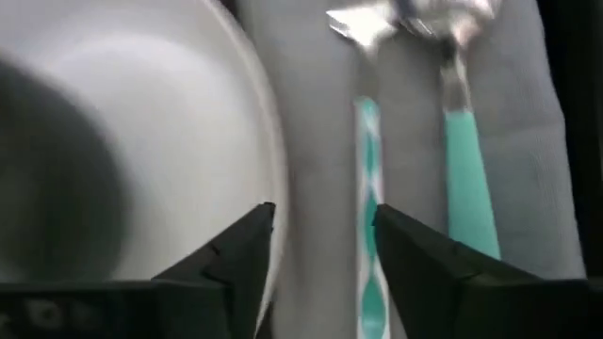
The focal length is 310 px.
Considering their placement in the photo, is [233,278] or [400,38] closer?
[233,278]

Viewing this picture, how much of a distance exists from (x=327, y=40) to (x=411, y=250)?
0.108m

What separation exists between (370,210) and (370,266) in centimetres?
2.3

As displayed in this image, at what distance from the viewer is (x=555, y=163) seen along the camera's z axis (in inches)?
4.31

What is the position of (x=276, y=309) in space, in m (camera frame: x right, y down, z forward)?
(-0.011, 0.066, 0.143)

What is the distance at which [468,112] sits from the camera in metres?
0.119

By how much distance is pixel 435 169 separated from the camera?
0.128 m

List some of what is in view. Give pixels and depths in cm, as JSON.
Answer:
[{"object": "grey cloth", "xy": [320, 141], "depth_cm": 14.5}]

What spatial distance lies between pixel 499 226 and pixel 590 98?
0.055m

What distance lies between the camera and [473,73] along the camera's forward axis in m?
0.124

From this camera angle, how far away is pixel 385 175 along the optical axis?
13.2cm

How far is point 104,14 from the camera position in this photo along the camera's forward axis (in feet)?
0.543

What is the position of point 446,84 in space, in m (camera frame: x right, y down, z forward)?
(0.060, -0.034, 0.124)

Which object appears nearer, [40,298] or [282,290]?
[40,298]

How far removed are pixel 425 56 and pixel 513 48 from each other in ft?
0.106

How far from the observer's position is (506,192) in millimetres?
114

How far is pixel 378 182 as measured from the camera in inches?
5.07

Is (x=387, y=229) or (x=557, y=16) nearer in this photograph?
(x=387, y=229)
